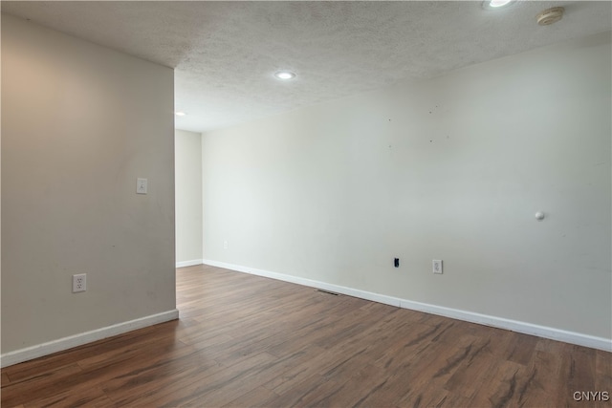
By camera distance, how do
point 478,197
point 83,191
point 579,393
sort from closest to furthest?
point 579,393, point 83,191, point 478,197

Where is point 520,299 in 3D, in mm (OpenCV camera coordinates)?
(1653, 736, 2432)

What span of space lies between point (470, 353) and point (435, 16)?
2156 mm

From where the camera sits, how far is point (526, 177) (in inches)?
95.1

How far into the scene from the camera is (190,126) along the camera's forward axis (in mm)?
4734

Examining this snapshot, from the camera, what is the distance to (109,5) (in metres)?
1.80

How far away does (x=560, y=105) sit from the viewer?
7.50 ft

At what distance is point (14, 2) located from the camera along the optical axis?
1.79 metres

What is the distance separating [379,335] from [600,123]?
2126mm

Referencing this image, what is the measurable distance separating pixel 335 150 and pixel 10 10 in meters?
2.74

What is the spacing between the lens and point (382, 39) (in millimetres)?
2203

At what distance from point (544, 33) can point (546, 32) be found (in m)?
0.01

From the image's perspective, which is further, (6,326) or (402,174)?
(402,174)

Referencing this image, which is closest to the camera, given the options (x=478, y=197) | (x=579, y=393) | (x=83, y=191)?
(x=579, y=393)

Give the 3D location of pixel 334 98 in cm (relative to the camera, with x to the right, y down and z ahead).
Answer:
(31, -117, 352)

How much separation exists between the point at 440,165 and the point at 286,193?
1.91m

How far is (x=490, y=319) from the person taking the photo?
255 centimetres

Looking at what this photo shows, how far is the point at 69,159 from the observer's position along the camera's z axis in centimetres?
217

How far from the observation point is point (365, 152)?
331 centimetres

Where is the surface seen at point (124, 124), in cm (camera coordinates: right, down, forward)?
(-140, -61, 244)

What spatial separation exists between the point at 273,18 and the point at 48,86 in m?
1.55

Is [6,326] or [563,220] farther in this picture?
[563,220]
